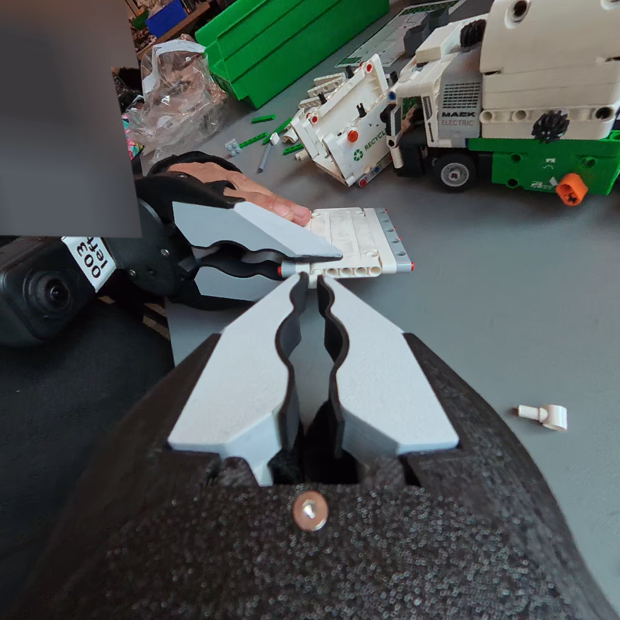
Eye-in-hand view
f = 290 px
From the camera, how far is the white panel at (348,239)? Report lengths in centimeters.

I'd say 18.4 cm.

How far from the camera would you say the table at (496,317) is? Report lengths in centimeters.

The camera is 15.3 cm from the table at (496,317).

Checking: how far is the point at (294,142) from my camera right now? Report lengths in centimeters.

It's about 35.8 cm away.

